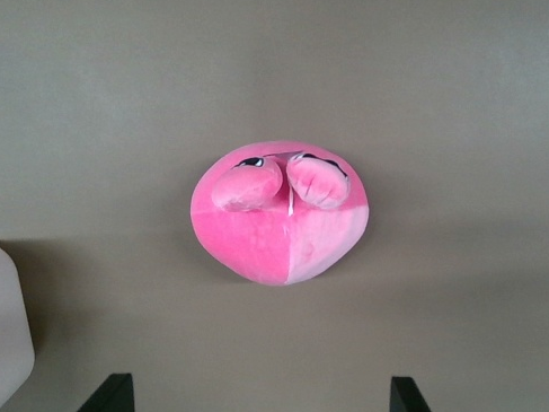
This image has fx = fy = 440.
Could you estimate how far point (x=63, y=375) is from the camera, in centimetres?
Its depth is about 57.5 cm.
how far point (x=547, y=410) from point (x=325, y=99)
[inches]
20.1 in or so.
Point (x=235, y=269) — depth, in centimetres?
44.9 cm.
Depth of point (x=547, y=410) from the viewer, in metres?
Maybe 0.558 m.
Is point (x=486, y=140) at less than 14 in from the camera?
no
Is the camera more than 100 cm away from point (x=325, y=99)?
no
